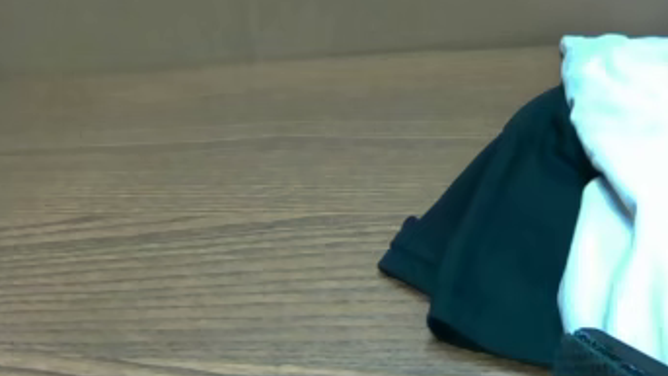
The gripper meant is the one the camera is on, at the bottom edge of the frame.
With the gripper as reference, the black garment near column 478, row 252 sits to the right.
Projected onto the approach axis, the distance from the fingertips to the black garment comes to 20.9cm.
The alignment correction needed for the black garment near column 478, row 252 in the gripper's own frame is 11.7cm to the right and 12.9cm down.
